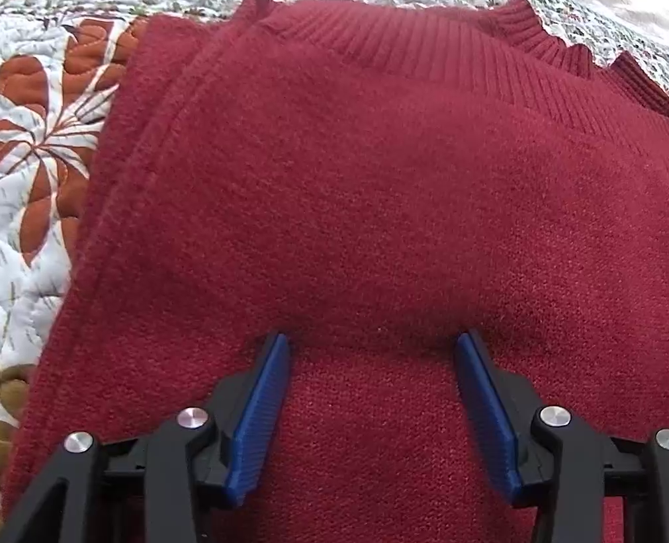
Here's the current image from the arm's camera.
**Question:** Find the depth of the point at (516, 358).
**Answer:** 4.5 inches.

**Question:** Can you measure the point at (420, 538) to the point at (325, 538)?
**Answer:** 1.0 inches.

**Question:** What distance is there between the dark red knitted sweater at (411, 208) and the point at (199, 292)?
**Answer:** 2.8 inches.

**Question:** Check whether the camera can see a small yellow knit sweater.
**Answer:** No.

